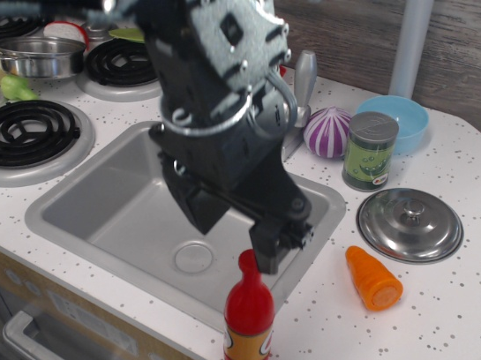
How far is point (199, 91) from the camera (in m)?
0.203
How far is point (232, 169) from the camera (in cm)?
24.6
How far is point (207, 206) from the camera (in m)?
0.323
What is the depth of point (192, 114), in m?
0.221
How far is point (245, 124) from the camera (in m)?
0.237
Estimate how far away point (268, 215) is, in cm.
25.9
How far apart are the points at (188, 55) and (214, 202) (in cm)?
14.2
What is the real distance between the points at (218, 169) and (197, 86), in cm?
5.1
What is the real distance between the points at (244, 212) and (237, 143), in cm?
5.0
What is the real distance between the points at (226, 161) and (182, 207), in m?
0.081
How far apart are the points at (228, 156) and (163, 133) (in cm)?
6.1
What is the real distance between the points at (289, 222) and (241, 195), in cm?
2.9
